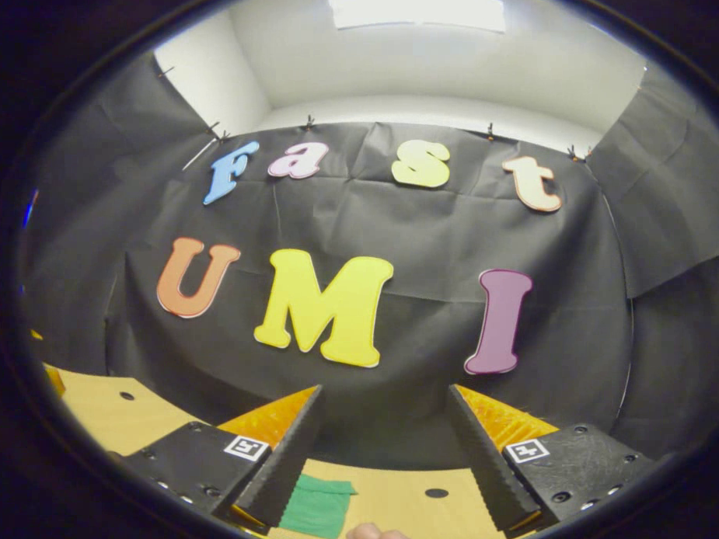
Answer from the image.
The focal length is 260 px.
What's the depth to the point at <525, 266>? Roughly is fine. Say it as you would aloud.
twenty-one inches
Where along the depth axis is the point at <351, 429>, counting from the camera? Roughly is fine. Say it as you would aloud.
nineteen inches
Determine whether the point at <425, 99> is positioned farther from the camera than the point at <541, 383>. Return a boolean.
true
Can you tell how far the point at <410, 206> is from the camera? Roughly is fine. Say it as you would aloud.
twenty-seven inches
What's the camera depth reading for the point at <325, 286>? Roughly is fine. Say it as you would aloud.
twenty-five inches
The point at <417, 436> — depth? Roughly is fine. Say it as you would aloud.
eighteen inches
